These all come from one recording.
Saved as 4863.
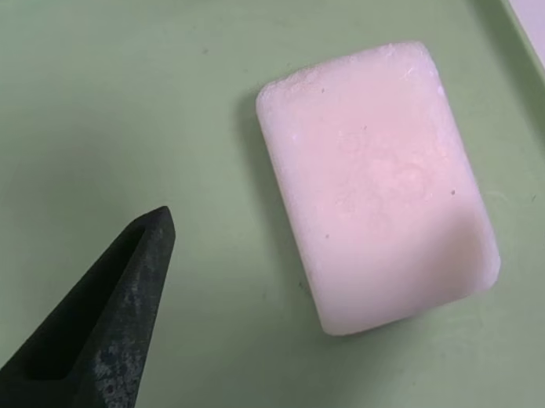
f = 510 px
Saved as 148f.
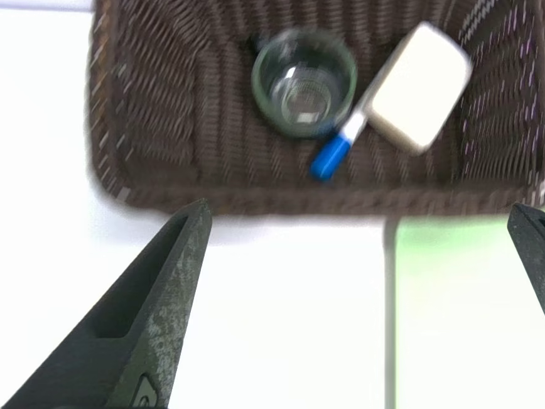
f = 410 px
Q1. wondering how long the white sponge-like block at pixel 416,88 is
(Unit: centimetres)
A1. roughly 9.6 cm

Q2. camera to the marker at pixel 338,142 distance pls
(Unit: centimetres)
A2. roughly 33.2 cm

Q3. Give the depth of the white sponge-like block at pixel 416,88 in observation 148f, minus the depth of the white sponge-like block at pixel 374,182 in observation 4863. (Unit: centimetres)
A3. 17.0 cm

